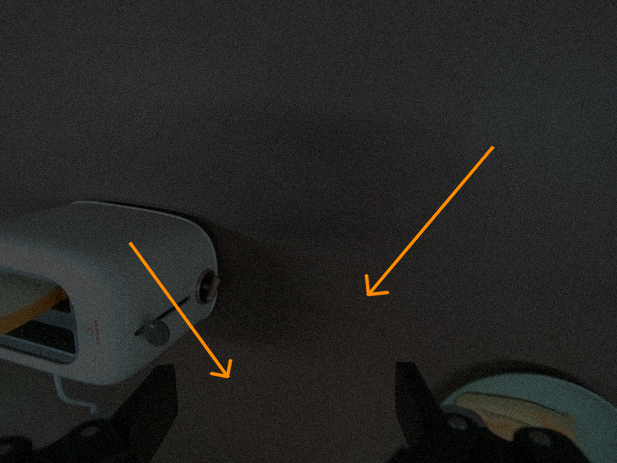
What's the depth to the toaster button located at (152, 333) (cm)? The toaster button located at (152, 333) sits about 31.8 cm away.
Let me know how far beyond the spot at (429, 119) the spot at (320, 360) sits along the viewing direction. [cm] About 10.1 cm further away.
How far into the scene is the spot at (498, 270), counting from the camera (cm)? The camera is 36.2 cm from the spot at (498, 270).
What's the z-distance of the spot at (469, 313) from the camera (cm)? The camera is 38.0 cm from the spot at (469, 313).
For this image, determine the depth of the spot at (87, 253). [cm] The camera is 31.7 cm from the spot at (87, 253).
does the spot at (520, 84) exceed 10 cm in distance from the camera yes
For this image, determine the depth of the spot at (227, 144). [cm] Estimated at 40.7 cm.
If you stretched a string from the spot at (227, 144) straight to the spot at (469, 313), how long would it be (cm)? I get 31.3 cm.
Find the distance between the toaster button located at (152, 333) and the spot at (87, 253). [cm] ~8.9 cm
